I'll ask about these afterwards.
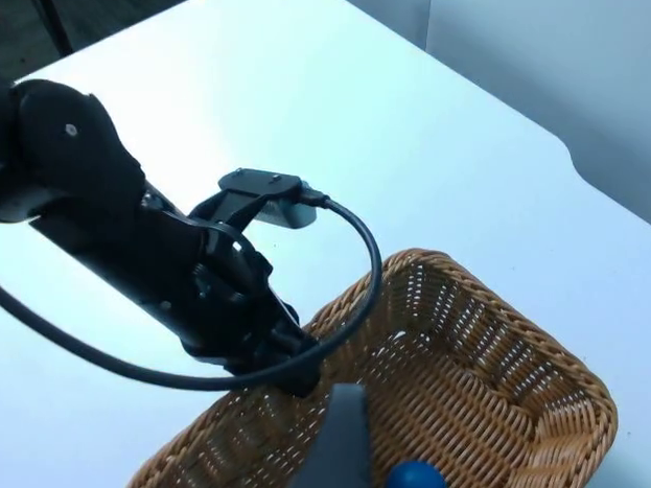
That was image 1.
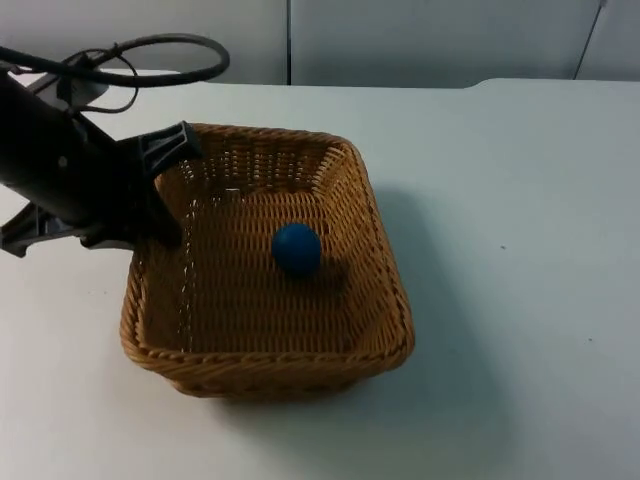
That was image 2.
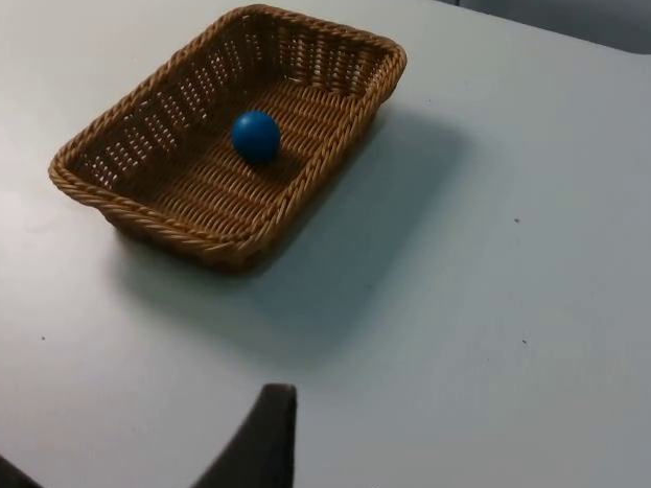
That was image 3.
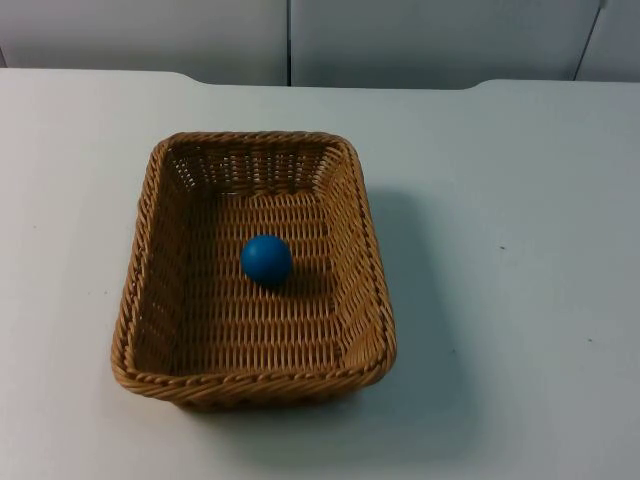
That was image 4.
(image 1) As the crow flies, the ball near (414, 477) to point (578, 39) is 0.47 m.
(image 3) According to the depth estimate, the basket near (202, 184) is 0.56 m from the camera.
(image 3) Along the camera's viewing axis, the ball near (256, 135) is 0.55 m out.
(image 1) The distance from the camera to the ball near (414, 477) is 0.42 m.
